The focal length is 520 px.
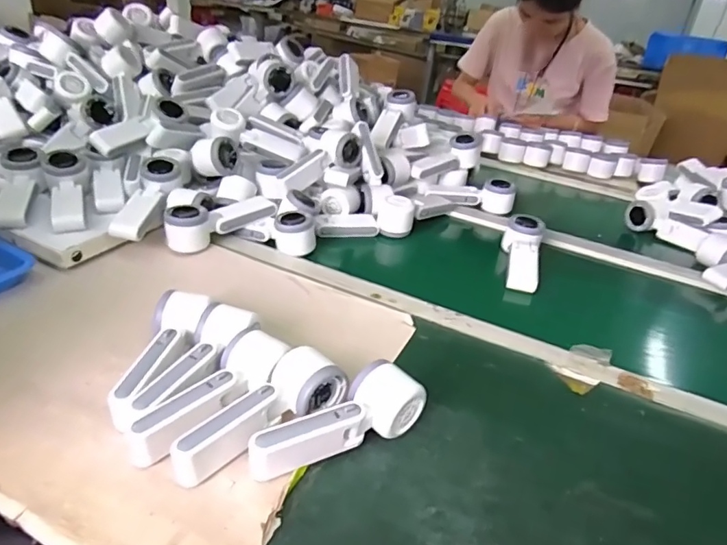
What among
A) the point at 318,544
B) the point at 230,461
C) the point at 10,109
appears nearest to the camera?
the point at 318,544

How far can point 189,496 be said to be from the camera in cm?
42.1

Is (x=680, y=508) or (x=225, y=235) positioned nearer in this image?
(x=680, y=508)

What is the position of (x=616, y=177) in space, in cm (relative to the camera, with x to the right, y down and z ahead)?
(62.2, -23.4, 126.8)

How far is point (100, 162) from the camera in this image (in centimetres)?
80.5

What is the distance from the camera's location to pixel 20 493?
40.6cm

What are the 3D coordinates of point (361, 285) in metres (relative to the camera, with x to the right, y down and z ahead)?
(-0.002, 0.018, 0.714)

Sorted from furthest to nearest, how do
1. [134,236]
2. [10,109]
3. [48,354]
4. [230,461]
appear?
[10,109] → [134,236] → [48,354] → [230,461]

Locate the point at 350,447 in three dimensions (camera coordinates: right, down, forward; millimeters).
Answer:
(-11, 158, 465)

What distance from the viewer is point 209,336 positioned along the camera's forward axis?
1.737 feet

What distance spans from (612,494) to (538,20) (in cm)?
131.4

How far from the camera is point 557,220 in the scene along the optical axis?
1.372 metres

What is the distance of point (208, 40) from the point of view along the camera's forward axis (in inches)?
41.06

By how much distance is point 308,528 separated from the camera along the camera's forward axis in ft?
1.325

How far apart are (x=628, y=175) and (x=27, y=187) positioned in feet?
4.102

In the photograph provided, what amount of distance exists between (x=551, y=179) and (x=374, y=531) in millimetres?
1070

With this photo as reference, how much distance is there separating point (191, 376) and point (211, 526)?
0.139m

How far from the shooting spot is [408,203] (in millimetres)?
848

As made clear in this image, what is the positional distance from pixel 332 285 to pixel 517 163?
0.768 meters

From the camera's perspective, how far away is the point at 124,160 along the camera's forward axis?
83.2cm

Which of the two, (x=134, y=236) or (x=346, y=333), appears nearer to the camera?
(x=346, y=333)

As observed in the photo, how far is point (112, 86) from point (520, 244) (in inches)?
30.23

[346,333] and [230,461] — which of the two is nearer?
[230,461]
